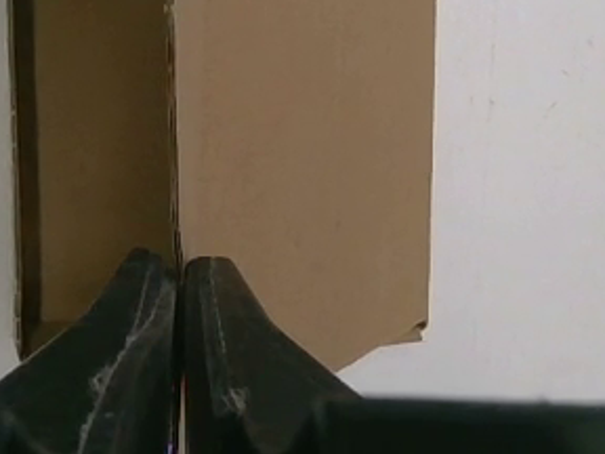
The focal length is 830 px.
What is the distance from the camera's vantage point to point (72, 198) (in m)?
0.26

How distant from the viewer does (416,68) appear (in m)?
0.27

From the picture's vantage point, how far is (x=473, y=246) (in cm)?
32.0

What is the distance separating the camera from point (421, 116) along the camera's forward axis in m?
0.28

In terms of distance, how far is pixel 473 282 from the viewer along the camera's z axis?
1.057 feet

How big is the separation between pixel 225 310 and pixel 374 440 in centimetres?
7.7

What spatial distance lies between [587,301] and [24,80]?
23.3 centimetres

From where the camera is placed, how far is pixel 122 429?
0.07 meters

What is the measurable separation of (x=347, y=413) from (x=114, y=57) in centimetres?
23.4

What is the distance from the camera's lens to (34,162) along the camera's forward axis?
248mm

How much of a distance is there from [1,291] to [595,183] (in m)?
0.23

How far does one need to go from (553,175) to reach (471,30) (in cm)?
6.6

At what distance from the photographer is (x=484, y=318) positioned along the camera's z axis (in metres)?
0.33

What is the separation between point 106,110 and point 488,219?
0.15 meters

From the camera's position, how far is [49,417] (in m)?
0.07

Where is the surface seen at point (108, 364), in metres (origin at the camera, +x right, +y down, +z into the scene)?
(-0.021, 0.015, 0.089)

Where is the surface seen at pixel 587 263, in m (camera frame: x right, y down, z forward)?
(0.111, 0.014, 0.343)

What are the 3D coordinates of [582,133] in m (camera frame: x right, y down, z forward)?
(0.107, -0.037, 0.332)
